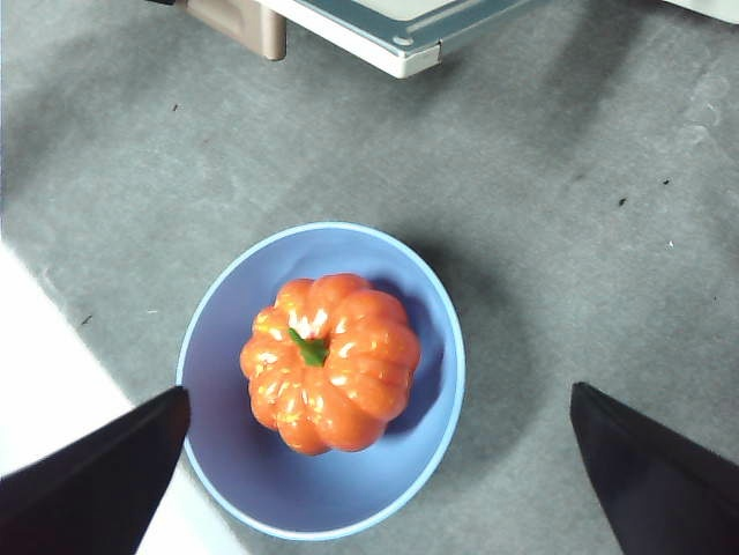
### What move in the plane at right angles to the fingers makes the tool tip face the blue bowl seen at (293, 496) head-on?
1: 3.9 centimetres right / 10.6 centimetres up
2: 3.9 centimetres left / 10.6 centimetres down
3: 3.9 centimetres right / 10.6 centimetres down
4: 3.9 centimetres left / 10.6 centimetres up
2: 3.9 centimetres left / 10.6 centimetres down

### How much more must the gripper move forward for its fingers to be level with the blue bowl?
1: 8.0 centimetres
2: 3.8 centimetres
1: 8.0 centimetres

